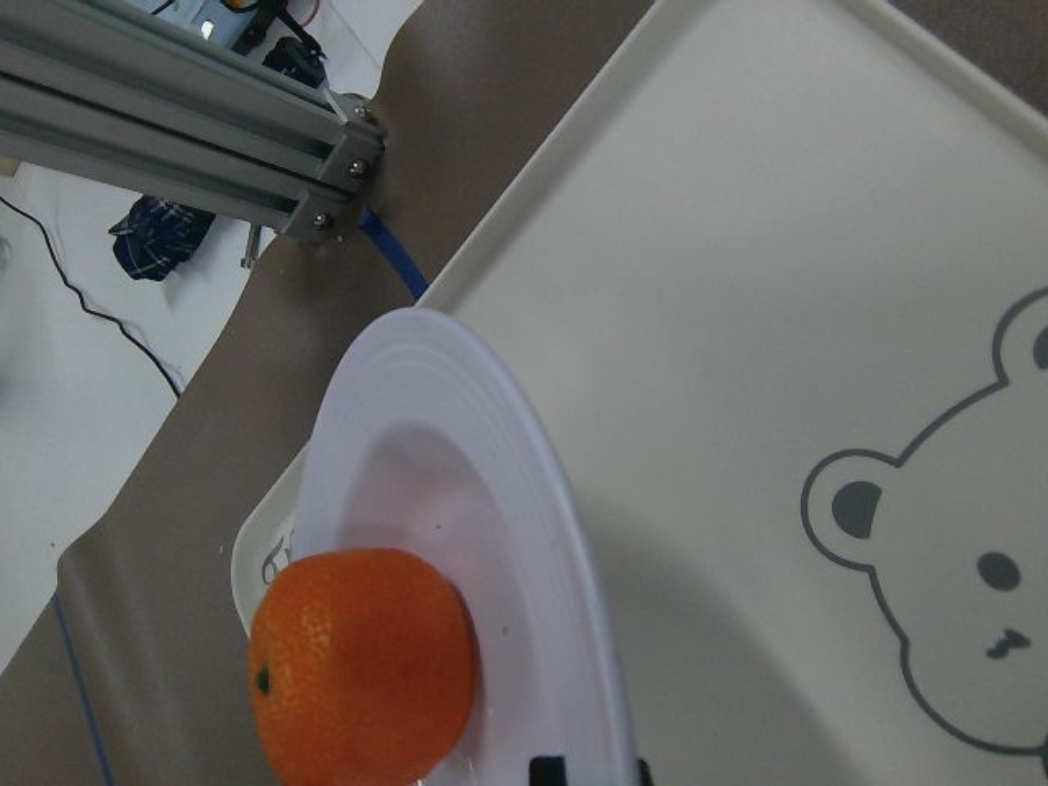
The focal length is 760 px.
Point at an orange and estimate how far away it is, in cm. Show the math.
Position in the image: (362, 664)
Edge pixels: (249, 667), (474, 667)
Apparent span = 474 - 249 = 225 px
Physical span ~ 5.6 cm
Distance = focal length * physical span / apparent span = 760 * 5.6 / 225 = 18.9 cm
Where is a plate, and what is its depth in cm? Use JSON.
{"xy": [431, 459], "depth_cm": 20.4}
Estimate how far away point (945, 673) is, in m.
0.210
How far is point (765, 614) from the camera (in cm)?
24.1
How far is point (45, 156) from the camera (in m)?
0.280
